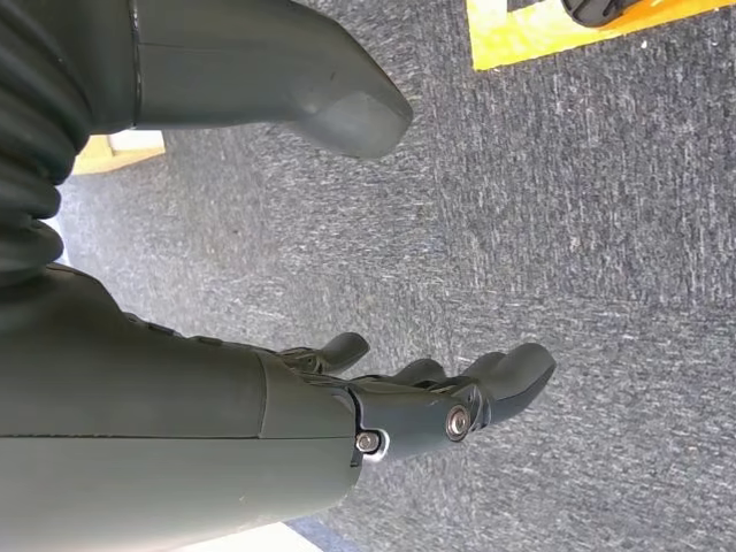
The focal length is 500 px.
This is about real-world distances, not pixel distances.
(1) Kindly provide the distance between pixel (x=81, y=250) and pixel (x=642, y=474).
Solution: 224.6 cm
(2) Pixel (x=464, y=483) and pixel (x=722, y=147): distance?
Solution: 61.1 cm
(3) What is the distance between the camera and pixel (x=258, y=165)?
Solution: 101.0 cm
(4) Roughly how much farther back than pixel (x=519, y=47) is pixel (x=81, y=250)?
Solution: 163.1 cm
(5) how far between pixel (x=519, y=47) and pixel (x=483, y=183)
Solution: 16.3 cm
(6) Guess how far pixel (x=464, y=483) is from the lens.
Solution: 79.4 cm
